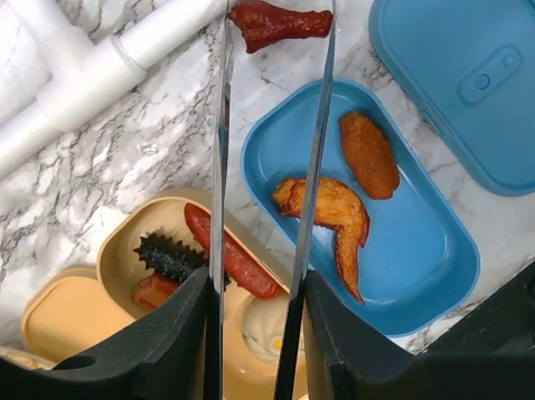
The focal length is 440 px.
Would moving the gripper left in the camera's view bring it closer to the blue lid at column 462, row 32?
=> no
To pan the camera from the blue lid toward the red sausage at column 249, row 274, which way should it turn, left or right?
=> left
